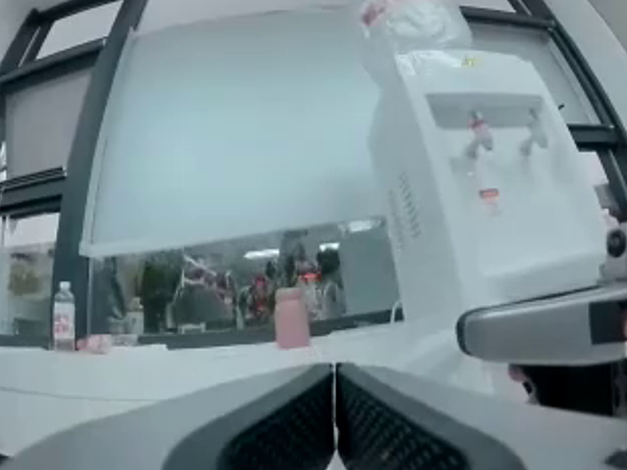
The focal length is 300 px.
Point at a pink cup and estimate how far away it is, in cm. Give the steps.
Location: (294, 319)
Edges: (288, 289), (294, 347)
Size in pixels = √((294 - 288)² + (347 - 289)²) = 58 px
Physical size ≈ 13.4 cm
Depth = focal length × physical size / size in pixels = 300 × 13.4 / 58 = 69.3 cm
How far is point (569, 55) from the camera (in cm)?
139.3
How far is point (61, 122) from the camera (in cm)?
126.9
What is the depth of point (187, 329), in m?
1.00
